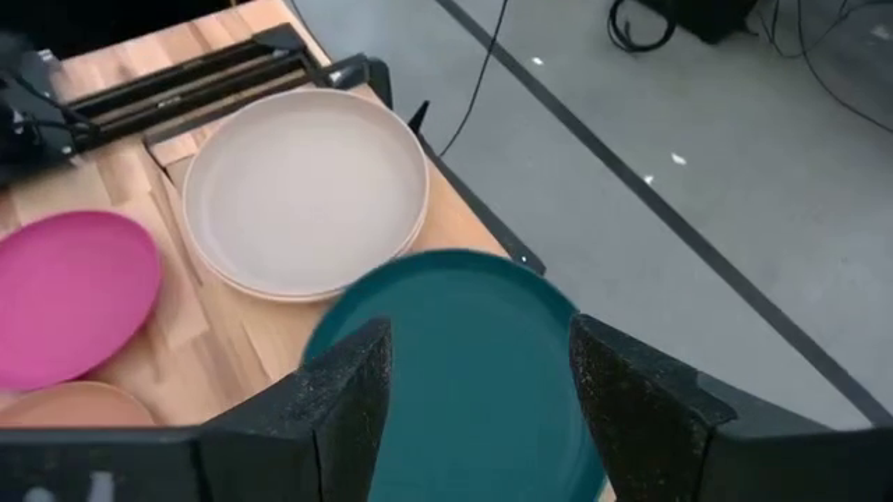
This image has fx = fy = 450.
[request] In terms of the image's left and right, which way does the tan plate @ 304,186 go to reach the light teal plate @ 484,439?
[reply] right
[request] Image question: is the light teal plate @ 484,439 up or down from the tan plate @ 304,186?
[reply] down
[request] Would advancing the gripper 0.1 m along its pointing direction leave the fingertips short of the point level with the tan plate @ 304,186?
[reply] yep
